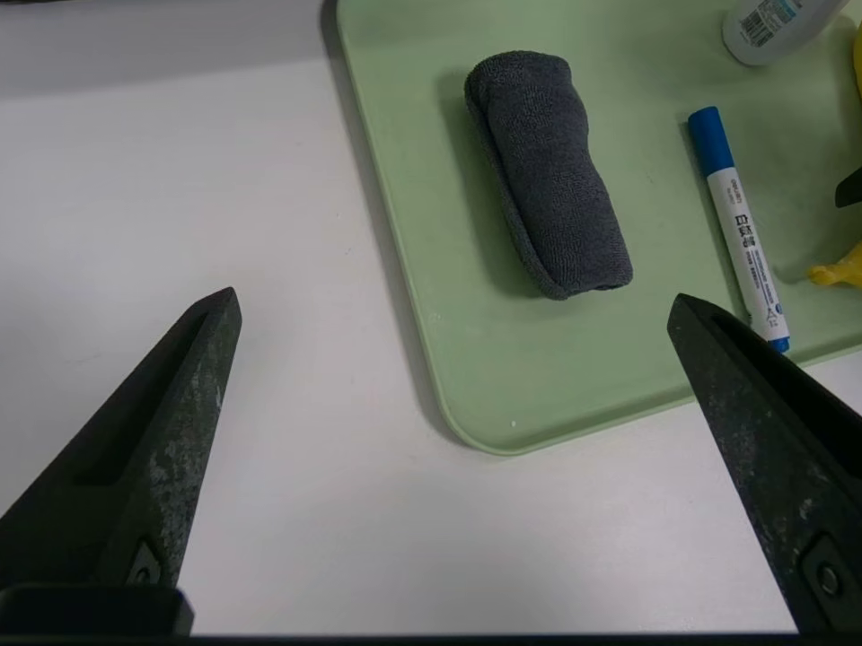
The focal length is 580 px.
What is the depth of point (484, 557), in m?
0.275
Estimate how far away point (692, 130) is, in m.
0.336
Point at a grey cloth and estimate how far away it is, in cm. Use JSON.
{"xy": [522, 97], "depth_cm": 27.8}
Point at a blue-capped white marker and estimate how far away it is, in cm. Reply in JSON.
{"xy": [706, 126], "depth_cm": 32.9}
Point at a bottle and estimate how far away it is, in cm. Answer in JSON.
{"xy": [769, 41], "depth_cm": 33.9}
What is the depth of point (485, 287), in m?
0.298
